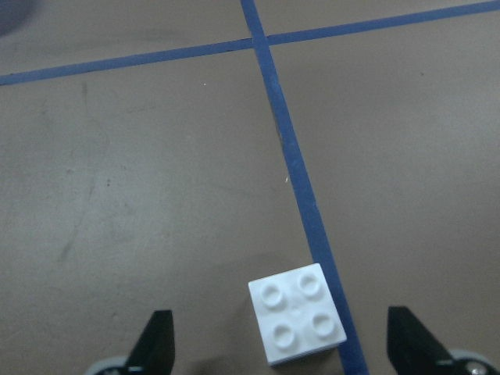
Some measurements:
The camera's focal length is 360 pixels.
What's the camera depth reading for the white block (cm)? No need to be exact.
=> 15 cm
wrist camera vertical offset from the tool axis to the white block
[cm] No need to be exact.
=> Up 1 cm
